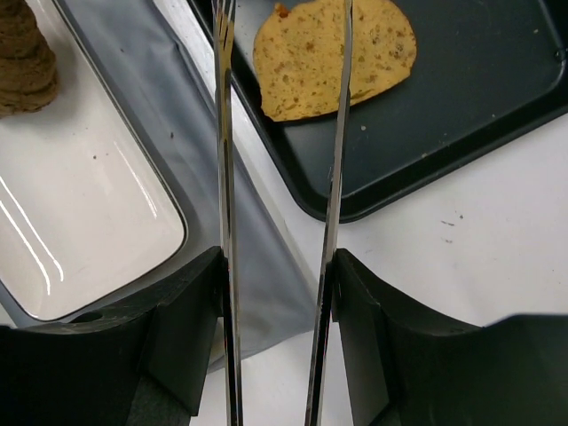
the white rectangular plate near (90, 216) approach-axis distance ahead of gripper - 9 cm
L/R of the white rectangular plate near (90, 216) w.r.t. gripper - left
